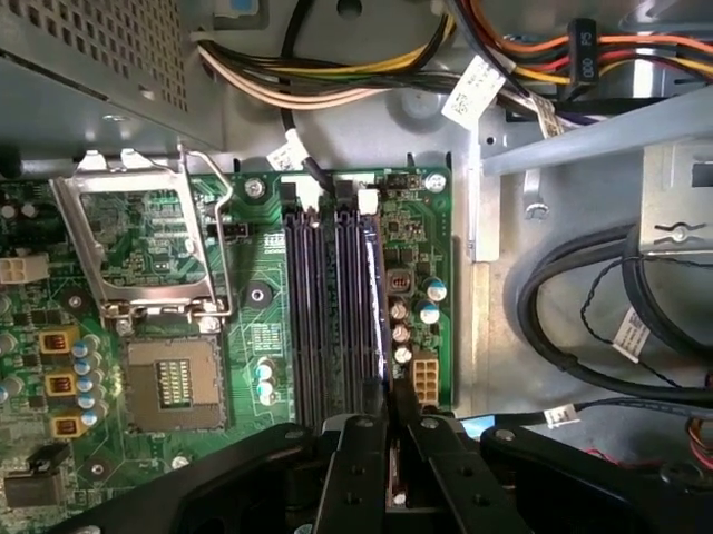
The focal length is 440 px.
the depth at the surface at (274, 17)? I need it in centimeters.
Maybe 17 cm.
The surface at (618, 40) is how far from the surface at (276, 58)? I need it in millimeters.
I'd say 122 mm.
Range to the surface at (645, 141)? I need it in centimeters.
Looks like 8 cm.
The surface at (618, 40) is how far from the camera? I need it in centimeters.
Depth: 15 cm.
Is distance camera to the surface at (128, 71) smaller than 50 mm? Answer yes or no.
No.
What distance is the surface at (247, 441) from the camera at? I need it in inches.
About 4 in.
